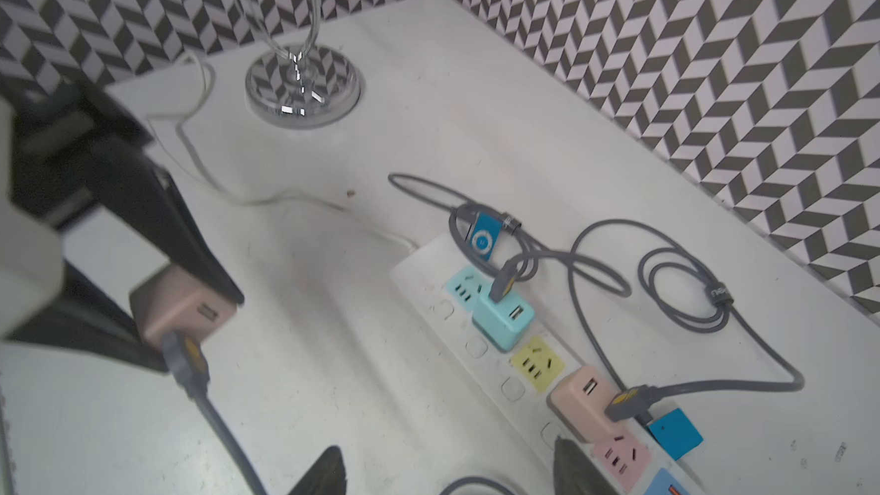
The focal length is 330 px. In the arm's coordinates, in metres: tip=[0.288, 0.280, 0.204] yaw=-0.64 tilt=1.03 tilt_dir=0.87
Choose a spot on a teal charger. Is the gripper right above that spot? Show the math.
Teal charger: pixel (503, 319)
Going straight down, the gripper lands at: (408, 484)
Error right in the picture ~ 0.070 m
Error up in the picture ~ 0.106 m
Picture right, in the arm's axes = (cos(yaw), sin(yaw)) = (cos(-0.64), sin(-0.64)) = (0.802, -0.597)
Picture up, in the arm's axes = (-sin(yaw), cos(yaw)) = (0.597, 0.802)
Move = error right * picture right + error up * picture up = 0.070 * (0.802, -0.597) + 0.106 * (0.597, 0.802) = (0.119, 0.043) m
Target = tip + move = (0.288, 0.280) + (0.119, 0.043) = (0.407, 0.323) m
Distance to move = sqrt(0.119**2 + 0.043**2) = 0.127 m
Lined up (within 0.02 m)? 0.127 >= 0.02, so no
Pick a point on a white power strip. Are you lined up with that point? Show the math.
White power strip: pixel (420, 276)
Going straight down, the gripper lands at: (408, 484)
Error right in the picture ~ 0.007 m
Error up in the picture ~ 0.168 m
Picture right, in the arm's axes = (cos(yaw), sin(yaw)) = (cos(-0.64), sin(-0.64)) = (0.802, -0.597)
Picture up, in the arm's axes = (-sin(yaw), cos(yaw)) = (0.597, 0.802)
Move = error right * picture right + error up * picture up = 0.007 * (0.802, -0.597) + 0.168 * (0.597, 0.802) = (0.106, 0.131) m
Target = tip + move = (0.288, 0.280) + (0.106, 0.131) = (0.394, 0.411) m
Distance to move = sqrt(0.106**2 + 0.131**2) = 0.169 m
Lined up (within 0.02 m)? 0.169 >= 0.02, so no
